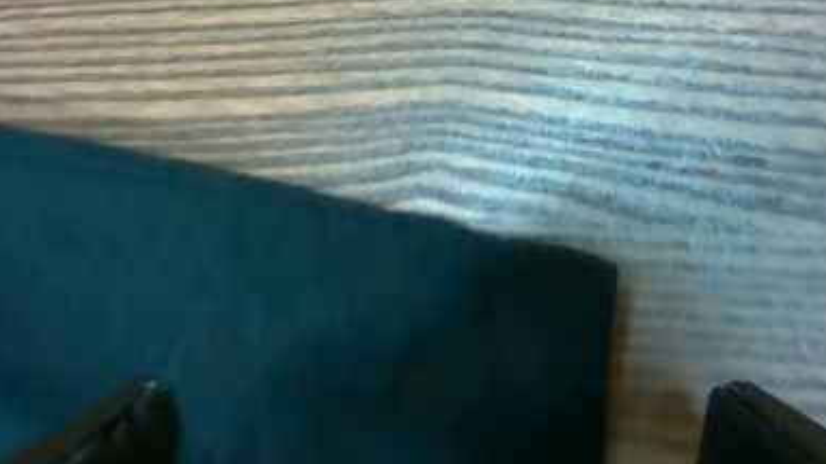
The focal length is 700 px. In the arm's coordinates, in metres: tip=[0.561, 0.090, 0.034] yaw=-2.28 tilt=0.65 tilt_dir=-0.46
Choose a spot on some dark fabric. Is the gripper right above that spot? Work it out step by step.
Dark fabric: pixel (1, 268)
Where the gripper would land: (474, 387)
Offset right in the image ≈ -0.109 m
Offset up in the image ≈ 0.021 m
Image right, in the arm's axes = (cos(yaw), sin(yaw)) = (cos(-2.28), sin(-2.28)) = (-0.651, -0.759)
Image up, in the arm's axes = (-sin(yaw), cos(yaw)) = (0.759, -0.651)
Move = offset right * image right + offset up * image up = -0.109 * (-0.651, -0.759) + 0.021 * (0.759, -0.651) = (0.087, 0.069) m
Target = tip + move = (0.561, 0.090) + (0.087, 0.069) = (0.648, 0.159) m
Length of the move = sqrt(0.087^2 + 0.069^2) = 0.111 m
Lined up (within 0.02 m)? 0.111 >= 0.02, so no
